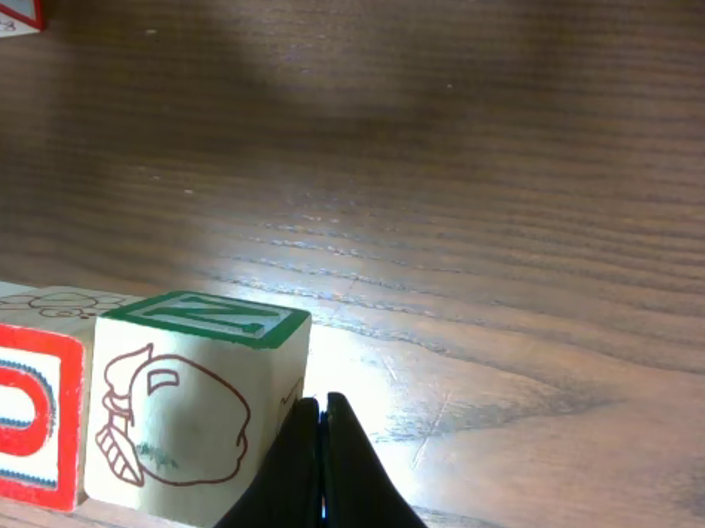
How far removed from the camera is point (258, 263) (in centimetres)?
17.5

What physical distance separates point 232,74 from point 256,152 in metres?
0.028

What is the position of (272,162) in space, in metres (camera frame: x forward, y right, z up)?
(0.168, -0.029, 0.036)

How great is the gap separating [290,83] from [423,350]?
10.6 centimetres

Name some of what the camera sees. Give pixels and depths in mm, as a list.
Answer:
- cream block (195,418): 68 mm

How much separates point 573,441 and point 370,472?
14.4 centimetres

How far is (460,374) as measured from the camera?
0.179 metres

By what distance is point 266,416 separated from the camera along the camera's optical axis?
6.9 centimetres

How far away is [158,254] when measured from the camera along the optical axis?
17.5 cm

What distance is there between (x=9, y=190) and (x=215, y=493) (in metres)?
0.165

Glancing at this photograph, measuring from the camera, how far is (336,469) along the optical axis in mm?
66

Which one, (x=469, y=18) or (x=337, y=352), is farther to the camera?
(x=337, y=352)

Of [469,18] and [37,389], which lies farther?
[469,18]

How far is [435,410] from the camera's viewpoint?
0.598ft

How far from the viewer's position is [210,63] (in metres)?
0.163

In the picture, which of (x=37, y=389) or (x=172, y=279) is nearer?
(x=37, y=389)

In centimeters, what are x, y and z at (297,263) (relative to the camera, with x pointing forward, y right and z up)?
(17.4, -2.0, 0.0)

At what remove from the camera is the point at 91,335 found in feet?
0.232
